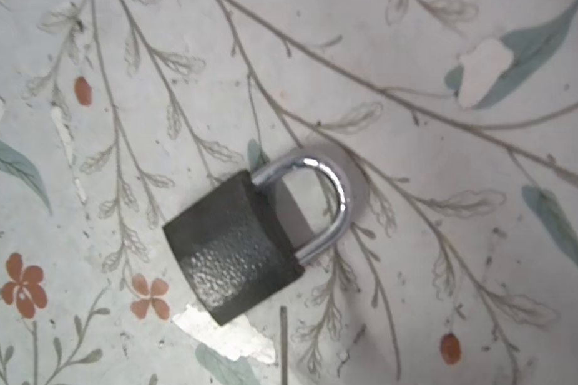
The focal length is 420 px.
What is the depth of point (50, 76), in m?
0.130
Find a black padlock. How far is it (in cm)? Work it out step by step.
Position in the image: (238, 259)
Edges: (185, 277), (346, 177)
Size in pixels = √((346 - 185)² + (277 - 177)²) = 190 px
True size ≈ 5.1 cm
Distance = focal length × true size / size in pixels = 420 × 5.1 / 190 = 11.3 cm
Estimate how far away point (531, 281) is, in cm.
11.0
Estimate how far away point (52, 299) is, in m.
0.140
